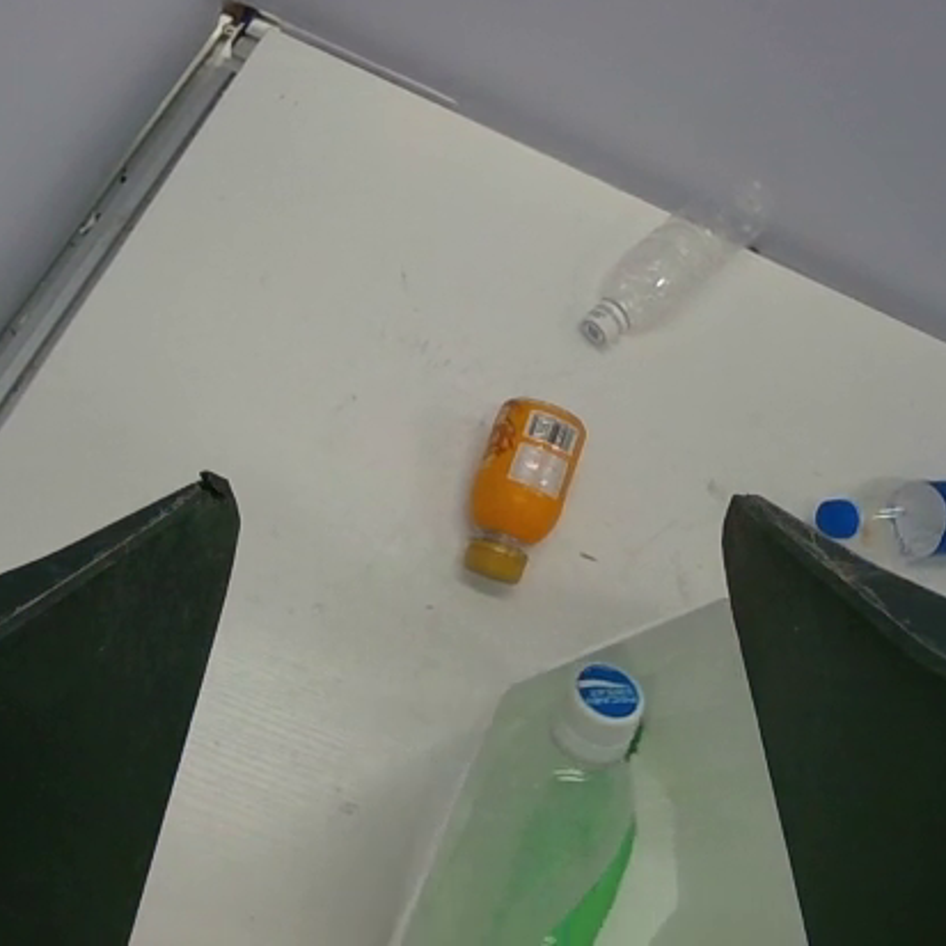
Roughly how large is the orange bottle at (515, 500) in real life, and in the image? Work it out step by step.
Actual size ≈ 12.0 cm
Edges: (490, 578), (548, 404)
Apparent size = √((548 - 490)² + (578 - 404)²) = 183 px
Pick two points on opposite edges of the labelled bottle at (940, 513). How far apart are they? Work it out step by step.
Actual size ≈ 5.9 cm
Edges: (940, 481), (942, 556)
Apparent size = √((942 - 940)² + (556 - 481)²) = 75 px
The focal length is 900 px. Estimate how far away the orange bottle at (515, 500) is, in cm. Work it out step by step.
Depth = focal length · actual size / apparent size = 900 · 12.0 / 183 = 59.0 cm
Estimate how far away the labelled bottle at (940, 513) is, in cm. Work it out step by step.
Depth = focal length · actual size / apparent size = 900 · 5.9 / 75 = 70.8 cm
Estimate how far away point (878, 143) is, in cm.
72.6
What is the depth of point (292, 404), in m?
0.624
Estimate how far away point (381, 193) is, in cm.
73.0
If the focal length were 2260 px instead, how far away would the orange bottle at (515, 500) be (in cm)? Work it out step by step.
Depth = focal length · actual size / apparent size = 2260 · 12.0 / 183 = 148.2 cm
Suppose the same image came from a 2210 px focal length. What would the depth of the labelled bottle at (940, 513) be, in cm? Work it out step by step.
Depth = focal length · actual size / apparent size = 2210 · 5.9 / 75 = 173.9 cm
